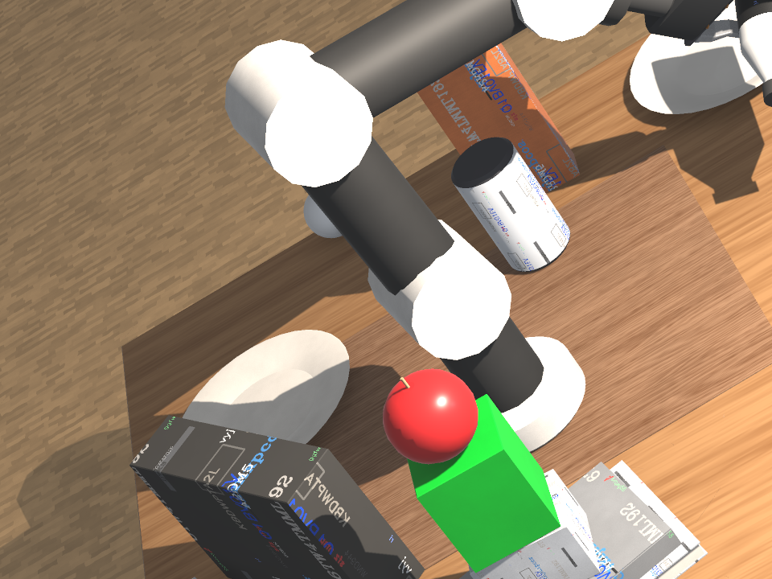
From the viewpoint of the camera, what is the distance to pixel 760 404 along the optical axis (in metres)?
1.999

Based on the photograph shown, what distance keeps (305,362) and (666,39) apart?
487 mm

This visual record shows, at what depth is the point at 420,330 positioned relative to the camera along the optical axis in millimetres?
2020

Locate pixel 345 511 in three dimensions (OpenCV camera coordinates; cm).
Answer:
(-3.4, 18.3, 200.6)

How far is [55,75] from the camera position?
484.6 cm

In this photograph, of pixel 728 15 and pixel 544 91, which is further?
pixel 544 91

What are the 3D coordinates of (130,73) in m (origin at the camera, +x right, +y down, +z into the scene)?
(-0.491, -0.415, 4.669)

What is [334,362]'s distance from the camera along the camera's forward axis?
234.6 centimetres

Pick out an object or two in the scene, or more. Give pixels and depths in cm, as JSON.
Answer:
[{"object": "plate", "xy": [277, 387], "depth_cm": 238.2}]

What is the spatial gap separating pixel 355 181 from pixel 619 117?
0.527 metres

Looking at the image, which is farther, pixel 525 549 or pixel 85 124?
pixel 85 124

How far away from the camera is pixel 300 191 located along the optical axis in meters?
4.013

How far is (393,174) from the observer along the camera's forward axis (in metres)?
1.986

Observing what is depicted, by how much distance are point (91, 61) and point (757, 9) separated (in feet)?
9.484

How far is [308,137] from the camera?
6.270ft

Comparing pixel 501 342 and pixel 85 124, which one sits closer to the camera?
pixel 501 342

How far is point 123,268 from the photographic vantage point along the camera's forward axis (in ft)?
13.595

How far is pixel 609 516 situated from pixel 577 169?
0.526m
